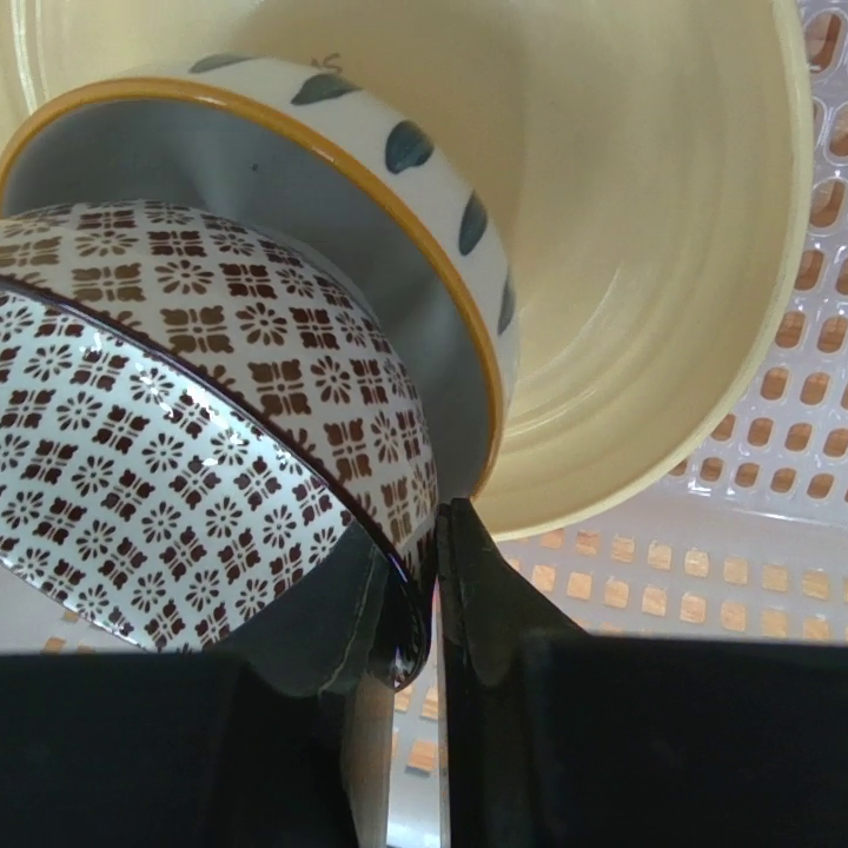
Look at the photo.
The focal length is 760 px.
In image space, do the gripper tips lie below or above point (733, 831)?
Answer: above
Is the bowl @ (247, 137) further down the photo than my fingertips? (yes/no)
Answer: no
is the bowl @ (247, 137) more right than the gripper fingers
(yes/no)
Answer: no
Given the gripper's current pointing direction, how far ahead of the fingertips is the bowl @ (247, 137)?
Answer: 26 mm
